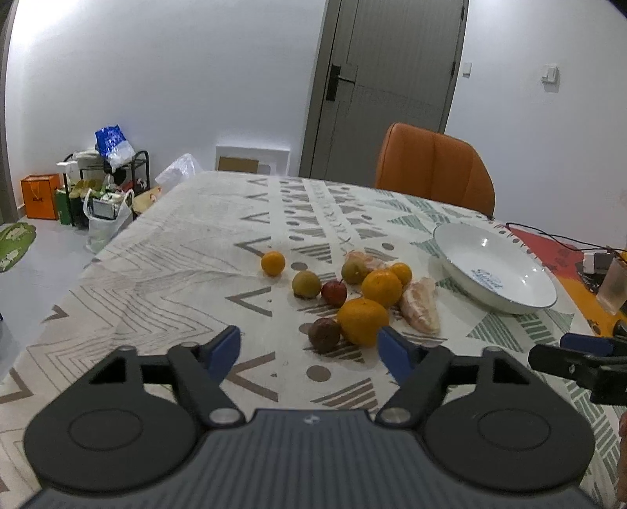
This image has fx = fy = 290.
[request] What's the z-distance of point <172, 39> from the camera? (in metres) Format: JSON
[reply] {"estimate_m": 1.224}
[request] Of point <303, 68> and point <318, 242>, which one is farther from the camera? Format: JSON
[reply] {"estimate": "point <303, 68>"}
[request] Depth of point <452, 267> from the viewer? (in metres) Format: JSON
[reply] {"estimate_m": 0.312}
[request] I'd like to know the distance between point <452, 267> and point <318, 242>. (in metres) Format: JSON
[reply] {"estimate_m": 0.165}
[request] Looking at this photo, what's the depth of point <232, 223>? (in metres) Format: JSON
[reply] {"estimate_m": 0.379}
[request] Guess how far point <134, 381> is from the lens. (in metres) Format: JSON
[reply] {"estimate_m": 0.066}
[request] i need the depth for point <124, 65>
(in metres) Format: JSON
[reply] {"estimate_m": 1.250}
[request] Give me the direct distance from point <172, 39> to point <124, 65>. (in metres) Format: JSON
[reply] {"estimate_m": 0.368}
